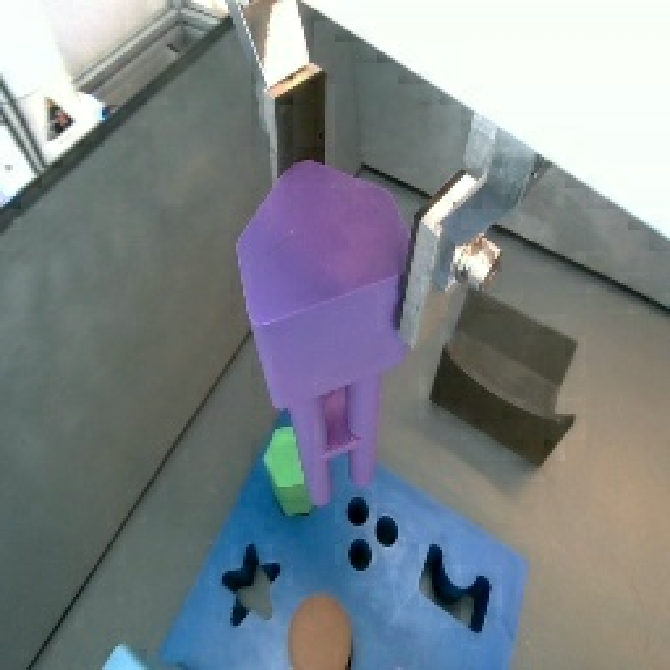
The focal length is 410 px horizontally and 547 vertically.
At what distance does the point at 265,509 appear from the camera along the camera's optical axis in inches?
13.64

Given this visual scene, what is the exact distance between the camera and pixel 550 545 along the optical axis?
37.4 cm

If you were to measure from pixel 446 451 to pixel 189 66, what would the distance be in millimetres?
417

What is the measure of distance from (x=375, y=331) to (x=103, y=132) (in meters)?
0.378

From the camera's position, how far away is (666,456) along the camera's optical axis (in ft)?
1.341

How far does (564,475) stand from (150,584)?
402mm

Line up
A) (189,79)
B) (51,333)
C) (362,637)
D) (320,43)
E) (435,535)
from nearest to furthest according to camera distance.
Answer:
(362,637), (435,535), (51,333), (189,79), (320,43)

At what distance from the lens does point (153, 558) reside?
0.379 m

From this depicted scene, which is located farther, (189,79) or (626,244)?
(626,244)

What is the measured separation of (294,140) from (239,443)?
1.031ft

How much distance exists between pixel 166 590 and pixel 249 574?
0.269 ft

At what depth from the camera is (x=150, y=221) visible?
41.7 centimetres

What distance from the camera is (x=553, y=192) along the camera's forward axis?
1.691 ft

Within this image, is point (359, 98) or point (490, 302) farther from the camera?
point (359, 98)

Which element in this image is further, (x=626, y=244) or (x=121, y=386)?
(x=626, y=244)

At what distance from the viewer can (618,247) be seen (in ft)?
1.620

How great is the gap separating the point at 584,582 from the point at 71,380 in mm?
478

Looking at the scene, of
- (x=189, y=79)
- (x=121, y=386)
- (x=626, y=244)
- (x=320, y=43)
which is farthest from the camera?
(x=320, y=43)

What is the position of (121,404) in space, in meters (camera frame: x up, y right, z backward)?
(-0.048, -0.198, -0.393)

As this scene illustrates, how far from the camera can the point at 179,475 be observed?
0.414 meters

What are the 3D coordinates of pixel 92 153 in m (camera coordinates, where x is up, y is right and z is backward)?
(0.132, -0.223, -0.387)

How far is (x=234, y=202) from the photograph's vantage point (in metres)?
0.477

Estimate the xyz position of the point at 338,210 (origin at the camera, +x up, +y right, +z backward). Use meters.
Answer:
(0.038, 0.005, -0.165)
